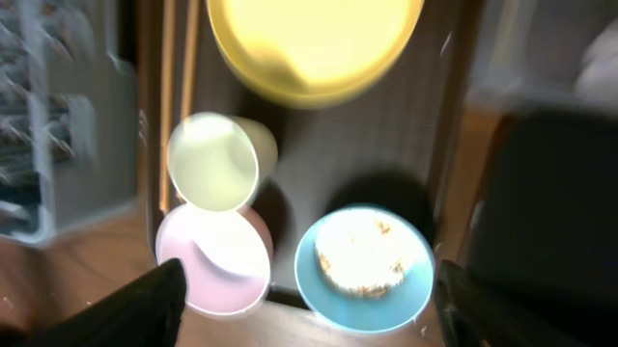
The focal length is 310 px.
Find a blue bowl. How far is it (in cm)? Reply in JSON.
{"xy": [365, 316], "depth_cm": 28.8}
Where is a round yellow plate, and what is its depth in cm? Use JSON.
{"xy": [310, 49], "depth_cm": 28.4}
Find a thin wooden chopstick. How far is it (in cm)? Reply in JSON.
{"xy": [168, 52], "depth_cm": 31.5}
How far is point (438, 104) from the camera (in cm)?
27.3
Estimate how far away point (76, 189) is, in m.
0.288
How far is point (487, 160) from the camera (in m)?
0.274
